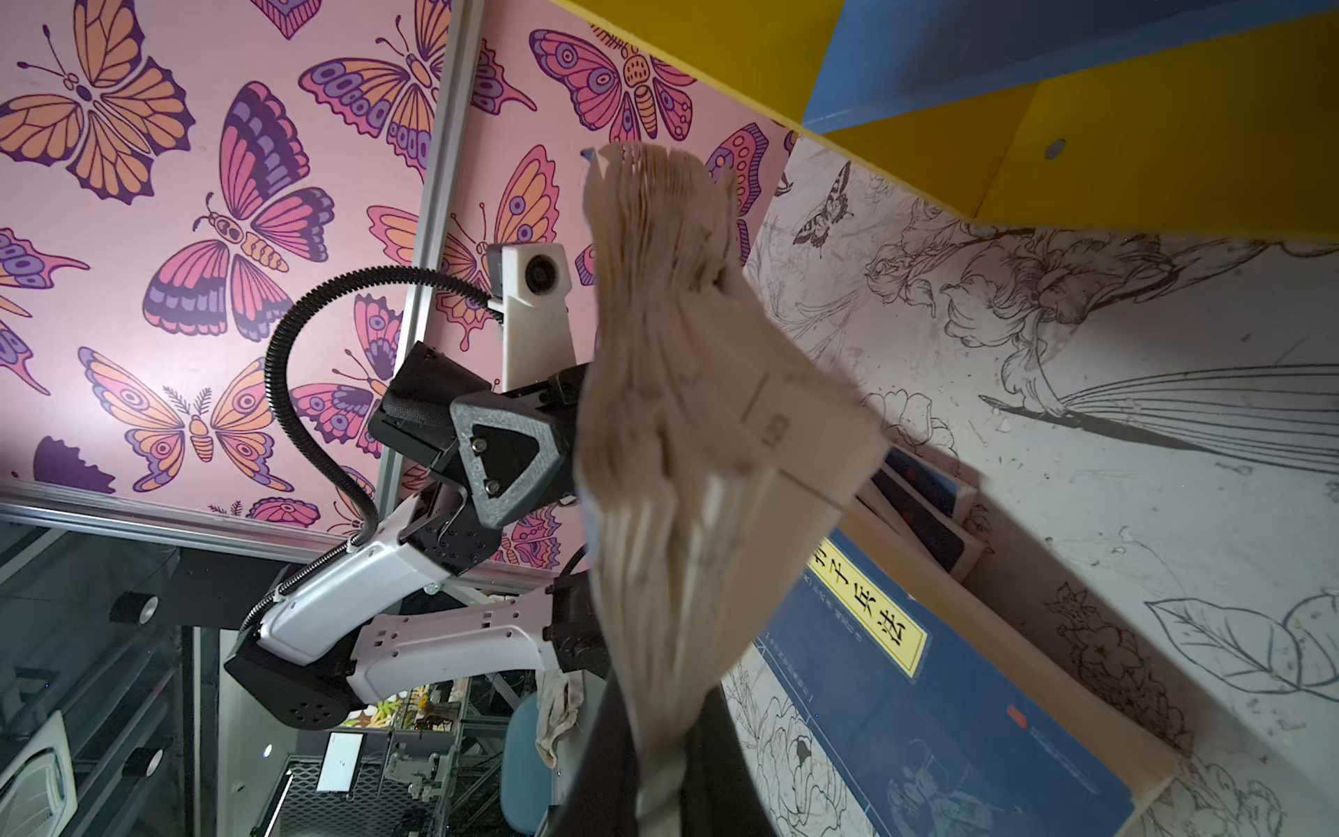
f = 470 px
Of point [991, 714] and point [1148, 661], point [1148, 661] is lower.
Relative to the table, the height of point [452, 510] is 27 cm.
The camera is 26 cm above the table.
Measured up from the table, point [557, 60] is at 29 cm.
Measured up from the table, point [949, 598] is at 4 cm.
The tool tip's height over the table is 22 cm.
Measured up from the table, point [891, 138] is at 9 cm.
